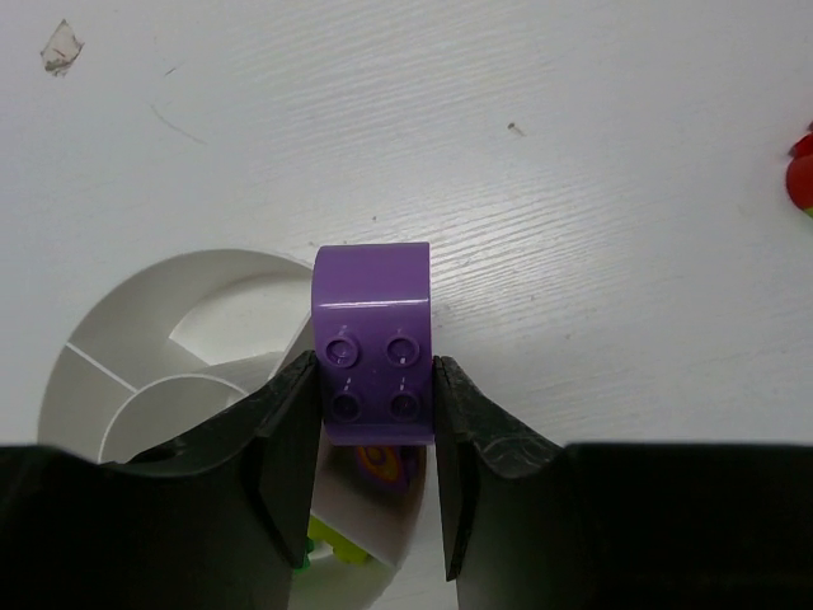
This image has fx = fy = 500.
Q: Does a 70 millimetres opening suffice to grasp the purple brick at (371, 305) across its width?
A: Yep
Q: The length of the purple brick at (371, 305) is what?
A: 5.7 centimetres
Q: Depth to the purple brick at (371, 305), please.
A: 13.0 centimetres
